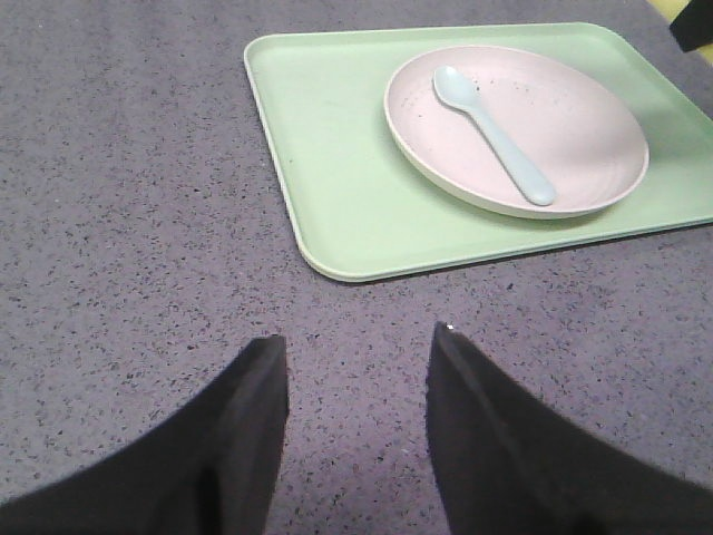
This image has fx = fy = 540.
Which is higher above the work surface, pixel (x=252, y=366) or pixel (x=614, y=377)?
pixel (x=252, y=366)
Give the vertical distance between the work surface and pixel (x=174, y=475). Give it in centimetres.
19.5 cm
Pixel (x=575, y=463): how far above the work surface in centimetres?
19.9 cm
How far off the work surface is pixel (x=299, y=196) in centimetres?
0.0 cm
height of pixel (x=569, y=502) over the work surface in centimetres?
20.4 cm
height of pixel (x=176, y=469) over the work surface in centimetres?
19.4 cm
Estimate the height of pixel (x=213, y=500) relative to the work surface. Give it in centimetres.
18.7 cm
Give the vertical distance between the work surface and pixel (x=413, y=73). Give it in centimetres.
2.1 cm
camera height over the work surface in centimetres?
26.6 cm
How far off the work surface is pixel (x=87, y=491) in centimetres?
19.6 cm
